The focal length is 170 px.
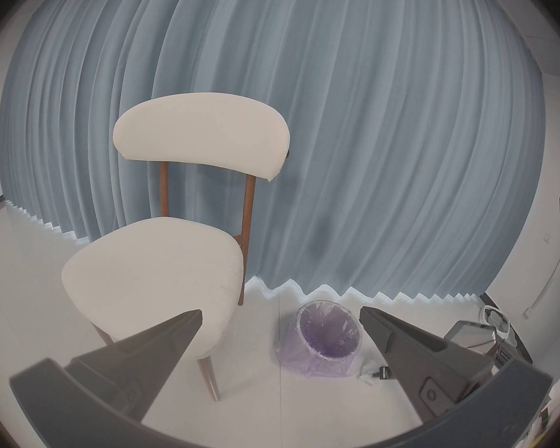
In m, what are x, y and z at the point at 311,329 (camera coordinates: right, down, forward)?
(0.111, 0.365, 0.525)

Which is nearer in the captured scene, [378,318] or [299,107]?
[378,318]

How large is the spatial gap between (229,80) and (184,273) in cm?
59.6

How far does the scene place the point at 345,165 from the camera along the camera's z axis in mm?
616

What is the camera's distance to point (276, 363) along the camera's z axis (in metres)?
0.536

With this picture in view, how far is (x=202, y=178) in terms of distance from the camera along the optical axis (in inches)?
22.79

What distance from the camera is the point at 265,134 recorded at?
14.05 inches

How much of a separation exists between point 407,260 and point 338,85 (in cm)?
93.6

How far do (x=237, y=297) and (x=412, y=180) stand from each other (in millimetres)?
854

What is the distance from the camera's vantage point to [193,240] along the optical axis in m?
0.405

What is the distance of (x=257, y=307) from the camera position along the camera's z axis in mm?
759

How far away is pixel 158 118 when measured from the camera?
0.348 metres

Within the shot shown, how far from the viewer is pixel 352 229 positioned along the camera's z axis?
78.3 cm

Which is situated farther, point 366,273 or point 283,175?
point 366,273

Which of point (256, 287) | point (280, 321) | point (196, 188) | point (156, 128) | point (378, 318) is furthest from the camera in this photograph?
point (256, 287)

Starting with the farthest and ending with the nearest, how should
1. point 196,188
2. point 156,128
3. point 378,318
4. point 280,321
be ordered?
point 280,321, point 196,188, point 156,128, point 378,318

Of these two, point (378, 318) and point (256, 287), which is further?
point (256, 287)

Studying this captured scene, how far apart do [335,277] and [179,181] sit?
2.990ft

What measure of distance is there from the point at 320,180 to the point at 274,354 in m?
0.716

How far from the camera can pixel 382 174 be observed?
25.83 inches

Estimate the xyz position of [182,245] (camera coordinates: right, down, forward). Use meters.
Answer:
(-0.237, 0.052, 0.377)

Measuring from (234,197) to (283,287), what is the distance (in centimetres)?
55.7

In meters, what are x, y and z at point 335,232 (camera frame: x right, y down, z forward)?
(0.230, 0.035, 0.683)
